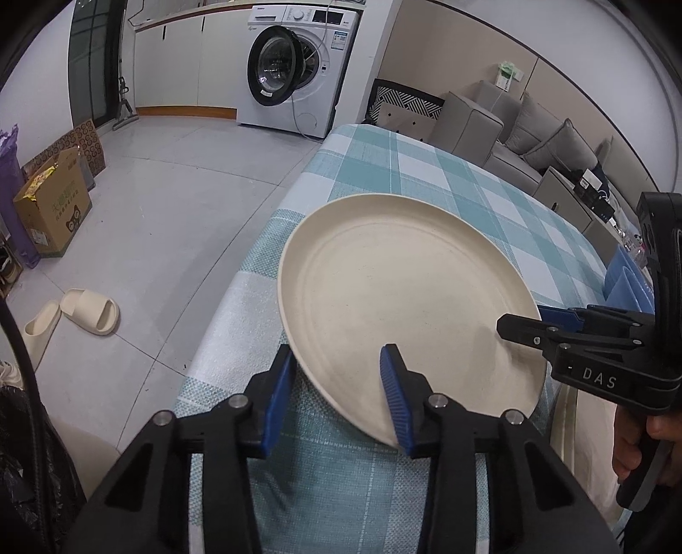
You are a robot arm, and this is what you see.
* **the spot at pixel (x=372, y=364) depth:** 13.8 cm
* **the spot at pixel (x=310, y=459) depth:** 10.3 cm
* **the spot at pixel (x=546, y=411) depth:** 14.0 cm
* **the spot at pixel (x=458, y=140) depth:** 103.4 cm
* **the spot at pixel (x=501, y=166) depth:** 103.4 cm
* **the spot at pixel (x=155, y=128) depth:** 126.8 cm
